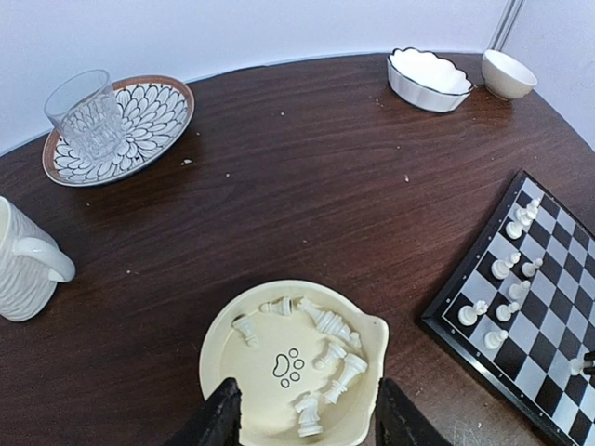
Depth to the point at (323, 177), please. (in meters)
0.335 m
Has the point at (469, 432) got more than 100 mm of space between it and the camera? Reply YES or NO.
YES
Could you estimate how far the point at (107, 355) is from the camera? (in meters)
0.218 m
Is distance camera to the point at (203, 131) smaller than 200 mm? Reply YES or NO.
NO
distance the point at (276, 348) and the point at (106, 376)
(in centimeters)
15.1 cm
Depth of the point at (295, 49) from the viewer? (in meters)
0.478 m
